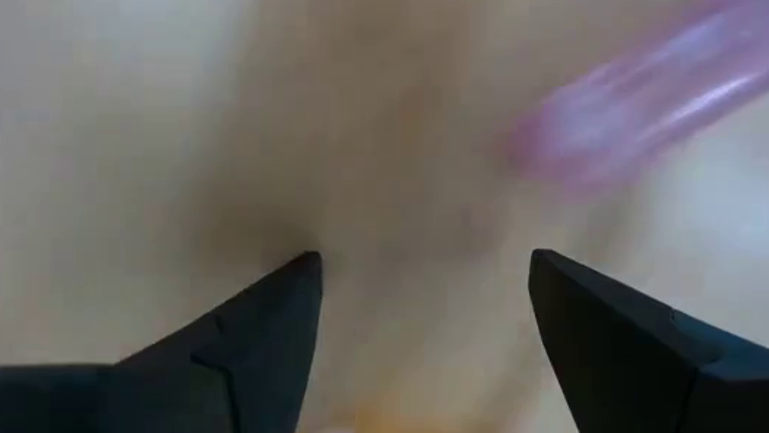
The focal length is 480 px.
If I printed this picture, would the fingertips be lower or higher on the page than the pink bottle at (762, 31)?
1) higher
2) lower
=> 2
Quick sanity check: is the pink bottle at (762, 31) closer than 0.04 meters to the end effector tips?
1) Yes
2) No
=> 2
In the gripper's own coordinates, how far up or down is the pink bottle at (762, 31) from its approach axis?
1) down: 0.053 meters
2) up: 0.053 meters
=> 2
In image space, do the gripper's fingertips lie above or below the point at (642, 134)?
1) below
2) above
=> 1
